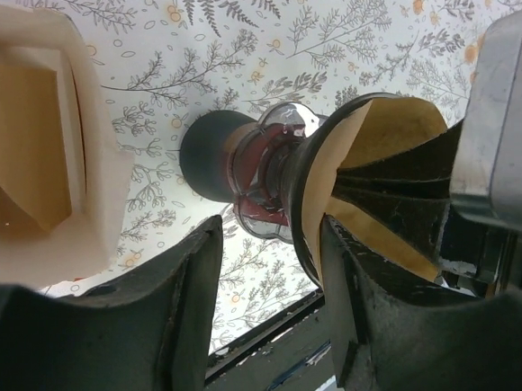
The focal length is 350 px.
does the tool need to go right to center on the brown paper coffee filter located at 373,127
Answer in JSON.
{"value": true}

How far to go forward till I'm level with the brown paper coffee filter located at 373,127 (centimetres)? Answer in JSON.
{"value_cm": 5.6}

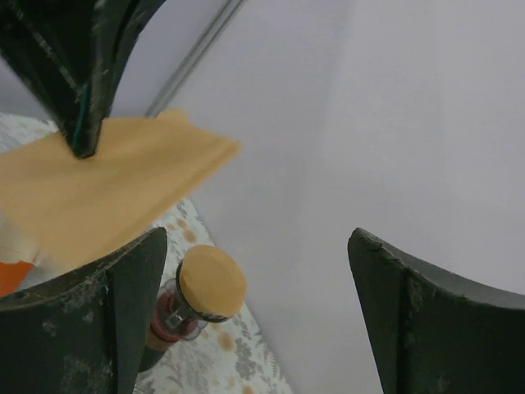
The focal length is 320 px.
does the tool need to go right to center on the brown paper coffee filter located at 212,281
Answer in JSON.
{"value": false}

How far to go forward till I'm level with the brown paper coffee filter located at 212,281 (centimetres)? Answer in JSON.
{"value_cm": 11.0}

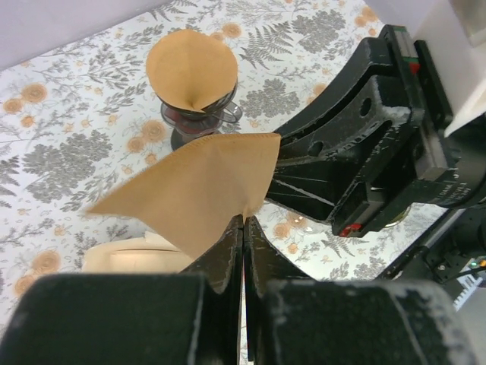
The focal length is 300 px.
does the tool need to go right to center on the brown paper coffee filter located at 191,66
Answer in JSON.
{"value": false}

How far to go forward till I'm level with the brown paper coffee filter located at 191,66 (centimetres)? Answer in JSON.
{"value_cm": 29.4}

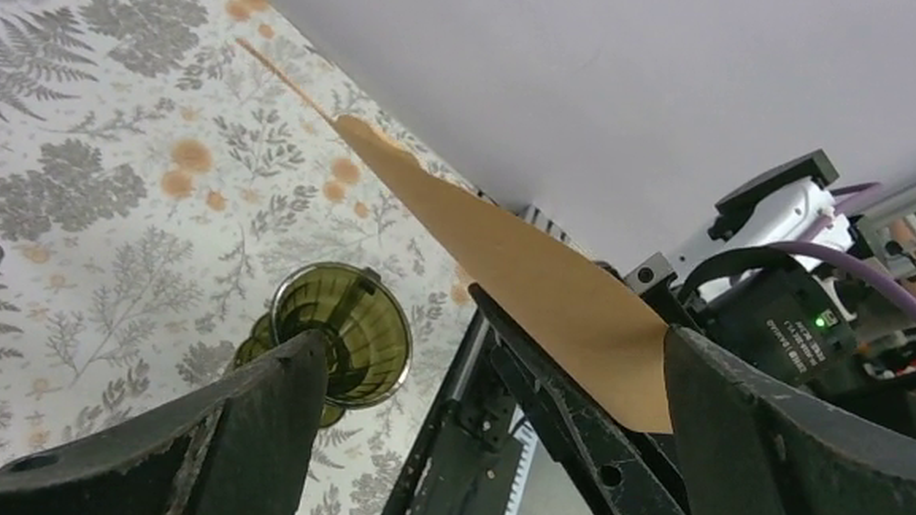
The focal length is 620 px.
does the tool need to go right to center on the tan paper coffee filter
Answer in JSON.
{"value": true}

How far to go forward till I'm level with the tan paper coffee filter (centimetres)? Answer in JSON.
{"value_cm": 1.5}

